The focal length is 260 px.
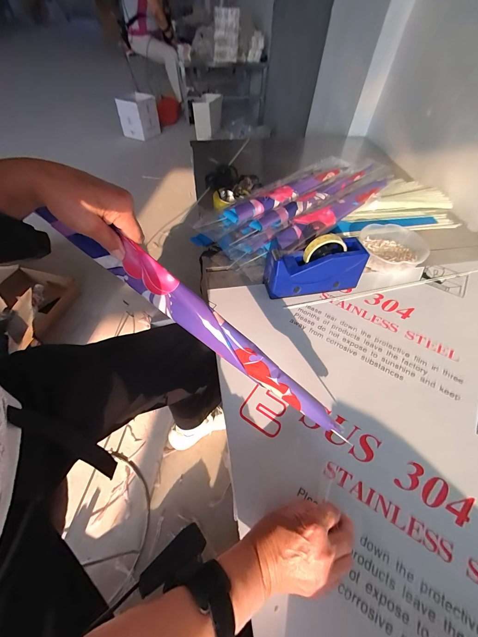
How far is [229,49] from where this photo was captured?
206.1 centimetres

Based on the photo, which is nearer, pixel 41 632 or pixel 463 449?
pixel 41 632

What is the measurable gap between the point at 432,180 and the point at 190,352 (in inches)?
46.38

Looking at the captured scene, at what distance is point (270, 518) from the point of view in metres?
0.303

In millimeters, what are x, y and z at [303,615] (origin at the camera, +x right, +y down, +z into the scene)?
(73, 334, 292)

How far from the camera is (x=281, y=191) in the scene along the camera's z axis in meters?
0.726

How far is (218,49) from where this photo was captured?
2058 millimetres

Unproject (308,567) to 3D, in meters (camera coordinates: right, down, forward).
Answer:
(0.071, 0.257, 0.268)

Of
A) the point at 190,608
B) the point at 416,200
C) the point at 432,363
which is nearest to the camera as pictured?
the point at 190,608

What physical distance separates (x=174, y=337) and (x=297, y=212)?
475 millimetres

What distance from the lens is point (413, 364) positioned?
479 millimetres

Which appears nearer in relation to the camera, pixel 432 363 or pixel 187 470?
pixel 432 363

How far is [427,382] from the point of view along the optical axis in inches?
18.10

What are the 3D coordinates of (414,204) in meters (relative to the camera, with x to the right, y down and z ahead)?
(0.540, -0.352, 0.799)

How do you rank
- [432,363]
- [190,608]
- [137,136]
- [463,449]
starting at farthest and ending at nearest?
[137,136]
[432,363]
[463,449]
[190,608]

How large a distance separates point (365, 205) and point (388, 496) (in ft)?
2.461

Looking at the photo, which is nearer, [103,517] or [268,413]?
[268,413]

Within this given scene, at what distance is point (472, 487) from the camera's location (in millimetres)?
363

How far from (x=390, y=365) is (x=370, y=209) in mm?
551

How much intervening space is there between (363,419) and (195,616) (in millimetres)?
321

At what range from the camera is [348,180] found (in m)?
0.787

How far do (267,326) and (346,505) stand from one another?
1.021 ft

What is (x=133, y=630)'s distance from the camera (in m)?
0.205
